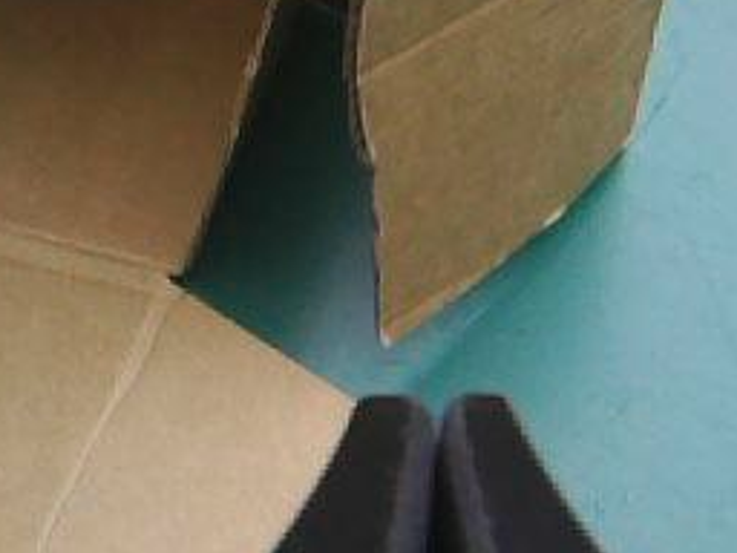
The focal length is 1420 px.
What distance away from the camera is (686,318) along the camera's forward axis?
0.356 meters

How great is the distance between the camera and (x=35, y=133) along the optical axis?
38.4 cm

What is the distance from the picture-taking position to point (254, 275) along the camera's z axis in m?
0.363

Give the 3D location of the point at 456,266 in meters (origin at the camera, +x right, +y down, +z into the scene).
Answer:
(0.021, -0.002, 0.336)

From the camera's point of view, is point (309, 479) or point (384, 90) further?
point (309, 479)

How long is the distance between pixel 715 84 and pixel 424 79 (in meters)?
0.146

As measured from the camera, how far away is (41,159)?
1.248ft

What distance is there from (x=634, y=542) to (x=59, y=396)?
139mm

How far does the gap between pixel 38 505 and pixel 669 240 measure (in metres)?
0.167

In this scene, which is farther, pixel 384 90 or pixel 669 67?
pixel 669 67

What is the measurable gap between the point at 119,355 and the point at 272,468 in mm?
48

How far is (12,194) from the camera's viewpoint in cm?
37.5

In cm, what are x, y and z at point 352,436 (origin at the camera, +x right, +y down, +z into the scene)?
(-0.1, 1.2, 11.1)

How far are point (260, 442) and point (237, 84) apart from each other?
10.5cm

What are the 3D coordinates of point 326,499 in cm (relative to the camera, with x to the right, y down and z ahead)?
(-0.3, 1.5, 10.1)

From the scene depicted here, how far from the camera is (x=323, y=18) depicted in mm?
403

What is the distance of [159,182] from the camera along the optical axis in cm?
37.6

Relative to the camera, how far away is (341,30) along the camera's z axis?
40.1 centimetres

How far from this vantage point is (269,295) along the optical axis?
1.181 ft

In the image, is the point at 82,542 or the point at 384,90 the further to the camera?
the point at 82,542
